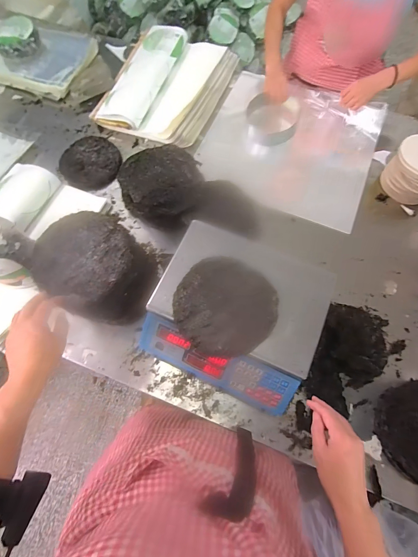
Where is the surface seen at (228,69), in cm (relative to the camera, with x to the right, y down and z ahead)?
(7.4, -77.8, 106.1)

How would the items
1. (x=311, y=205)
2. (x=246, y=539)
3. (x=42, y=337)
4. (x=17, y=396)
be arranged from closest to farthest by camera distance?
(x=246, y=539) < (x=17, y=396) < (x=42, y=337) < (x=311, y=205)

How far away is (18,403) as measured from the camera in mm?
357

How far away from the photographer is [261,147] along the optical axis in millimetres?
1012

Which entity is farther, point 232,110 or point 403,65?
point 232,110

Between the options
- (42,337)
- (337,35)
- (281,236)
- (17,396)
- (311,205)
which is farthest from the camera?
(311,205)

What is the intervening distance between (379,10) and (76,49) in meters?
1.031

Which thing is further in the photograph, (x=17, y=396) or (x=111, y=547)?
(x=17, y=396)

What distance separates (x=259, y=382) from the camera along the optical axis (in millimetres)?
565

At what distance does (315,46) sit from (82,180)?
89.8 centimetres

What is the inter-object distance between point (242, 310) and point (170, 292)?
149mm

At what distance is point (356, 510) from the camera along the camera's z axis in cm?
35.8

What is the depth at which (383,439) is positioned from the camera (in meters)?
0.618

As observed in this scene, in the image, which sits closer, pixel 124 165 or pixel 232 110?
pixel 124 165

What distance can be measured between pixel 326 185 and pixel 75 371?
4.478 feet

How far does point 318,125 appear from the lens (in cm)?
105.0

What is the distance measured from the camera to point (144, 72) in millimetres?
1022

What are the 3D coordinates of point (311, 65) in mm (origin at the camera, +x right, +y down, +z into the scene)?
(358, -750, 1000)

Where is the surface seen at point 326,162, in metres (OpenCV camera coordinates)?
(0.465, -0.458, 1.123)

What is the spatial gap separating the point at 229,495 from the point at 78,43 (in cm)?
148.7

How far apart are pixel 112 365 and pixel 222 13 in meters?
1.941

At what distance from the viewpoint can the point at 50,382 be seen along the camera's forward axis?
1.263m

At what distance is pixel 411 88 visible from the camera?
4.220 feet
